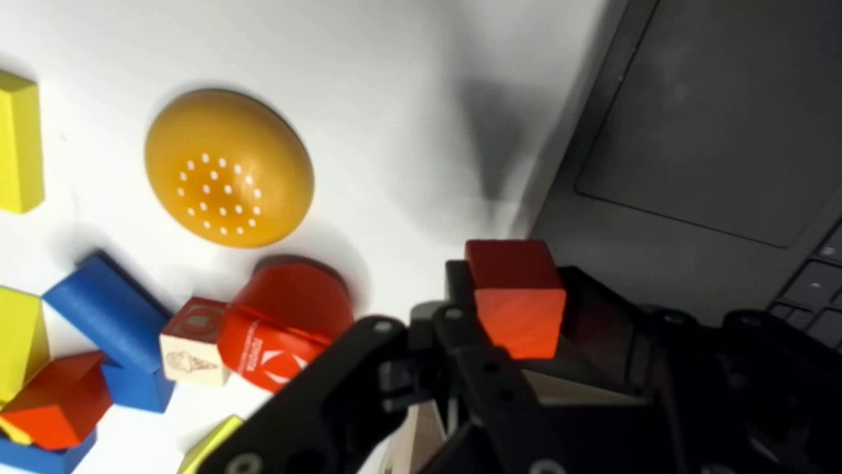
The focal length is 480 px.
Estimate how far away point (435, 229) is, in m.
0.205
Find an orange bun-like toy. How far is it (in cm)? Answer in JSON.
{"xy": [227, 168], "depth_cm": 17.5}
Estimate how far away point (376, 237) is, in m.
0.209
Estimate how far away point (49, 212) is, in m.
0.219
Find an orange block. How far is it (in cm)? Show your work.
Position in the image: (520, 322)
Edges: (508, 240), (533, 359)
Size in the image = √((533 − 508)² + (359 − 240)²) = 122 px
True size ≈ 4.1 cm
Depth = focal length × true size / size in the image = 480 × 4.1 / 122 = 16.1 cm
